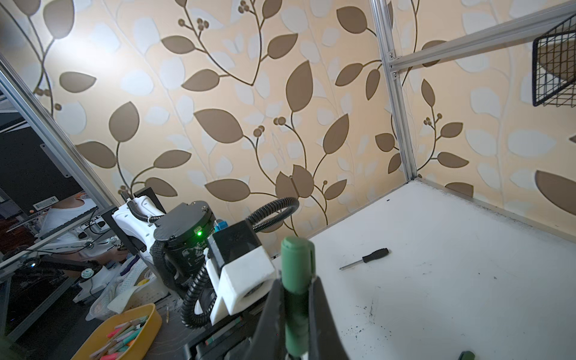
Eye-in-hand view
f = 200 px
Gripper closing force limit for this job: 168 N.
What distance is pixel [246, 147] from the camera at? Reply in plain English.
About 691 millimeters from the camera.
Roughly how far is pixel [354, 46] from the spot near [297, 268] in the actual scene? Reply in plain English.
~779 millimeters
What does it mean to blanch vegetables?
Boil briefly, then chill in ice water.
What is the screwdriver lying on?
The white table.
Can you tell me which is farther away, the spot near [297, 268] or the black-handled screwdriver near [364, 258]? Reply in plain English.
The black-handled screwdriver, by depth.
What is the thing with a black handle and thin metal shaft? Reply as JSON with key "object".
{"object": "screwdriver"}
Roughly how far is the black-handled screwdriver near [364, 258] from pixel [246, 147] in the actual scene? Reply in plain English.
It comes to 493 millimeters.
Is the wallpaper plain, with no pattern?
No, it has leaves.
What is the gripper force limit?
The gripper closing force limit is 168 N.
